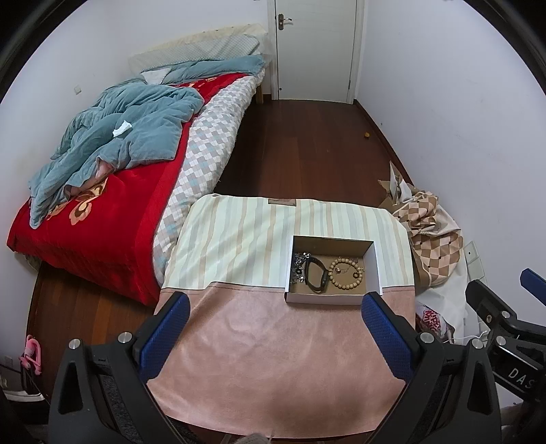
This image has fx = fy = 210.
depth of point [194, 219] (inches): 20.9
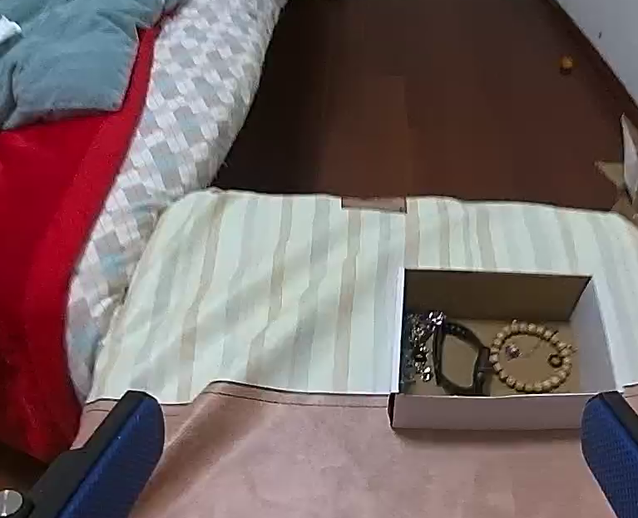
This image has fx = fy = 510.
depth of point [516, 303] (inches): 17.7
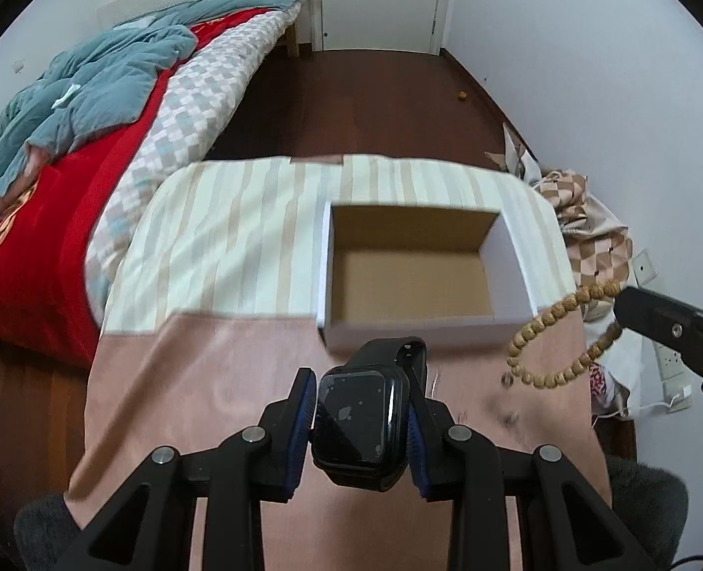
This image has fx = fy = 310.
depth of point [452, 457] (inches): 2.8
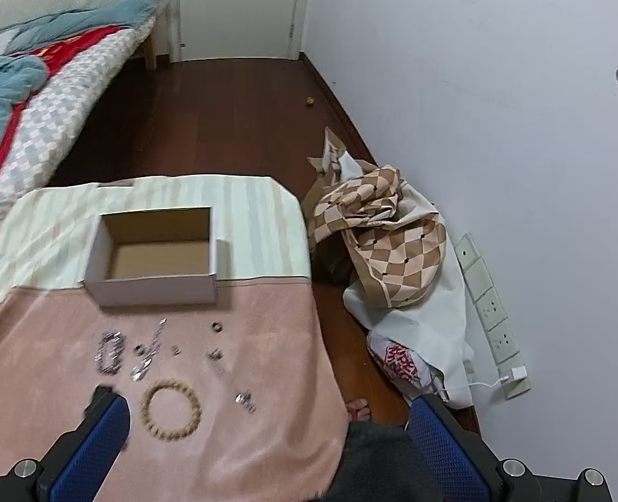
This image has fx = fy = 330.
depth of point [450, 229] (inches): 37.2
